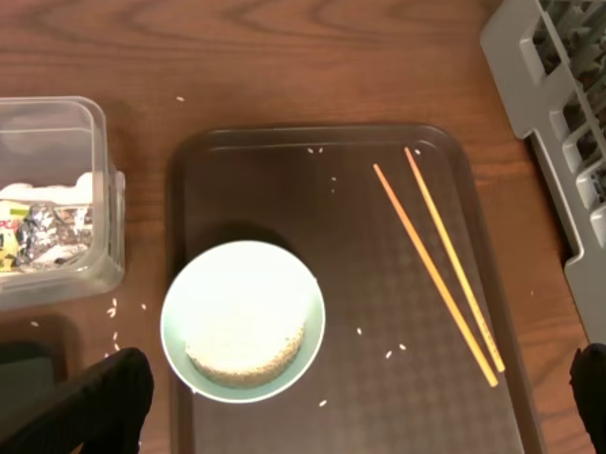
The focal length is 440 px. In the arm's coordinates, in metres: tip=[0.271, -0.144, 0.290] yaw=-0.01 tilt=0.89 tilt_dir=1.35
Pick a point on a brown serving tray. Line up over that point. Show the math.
Brown serving tray: pixel (277, 186)
Spot straight below the gripper: (276, 390)
Gap right in the image ~ -0.012 m
Gap up in the image ~ 0.183 m
Image right, in the arm's axes = (cos(yaw), sin(yaw)) = (cos(-0.01), sin(-0.01)) = (1.000, -0.010)
Image up, in the arm's axes = (-sin(yaw), cos(yaw)) = (0.010, 1.000)
Move = gap right * image right + gap up * image up = -0.012 * (1.000, -0.010) + 0.183 * (0.010, 1.000) = (-0.010, 0.183) m
New position = tip + move = (0.271, -0.144) + (-0.010, 0.183) = (0.261, 0.039) m
Distance to move = sqrt((-0.010)**2 + 0.183**2) = 0.183 m
Already lined up (within 0.02 m)? 0.183 >= 0.02, so no
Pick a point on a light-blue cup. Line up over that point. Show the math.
Light-blue cup: pixel (247, 266)
Spot straight below the gripper: (276, 390)
Gap right in the image ~ -0.030 m
Gap up in the image ~ 0.095 m
Image right, in the arm's axes = (cos(yaw), sin(yaw)) = (cos(-0.01), sin(-0.01)) = (1.000, -0.010)
Image up, in the arm's axes = (-sin(yaw), cos(yaw)) = (0.010, 1.000)
Move = gap right * image right + gap up * image up = -0.030 * (1.000, -0.010) + 0.095 * (0.010, 1.000) = (-0.029, 0.095) m
New position = tip + move = (0.271, -0.144) + (-0.029, 0.095) = (0.242, -0.049) m
Distance to move = sqrt((-0.029)**2 + 0.095**2) = 0.099 m
Already lined up (within 0.02 m)? 0.099 >= 0.02, so no
